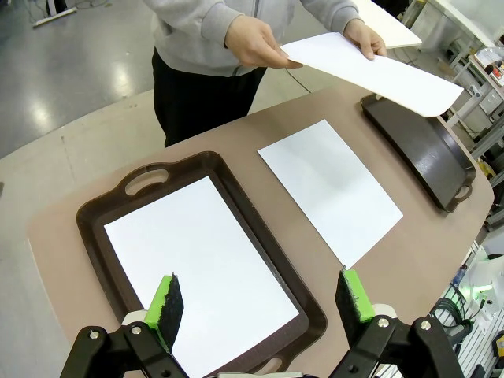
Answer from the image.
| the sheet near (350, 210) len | 294 mm |
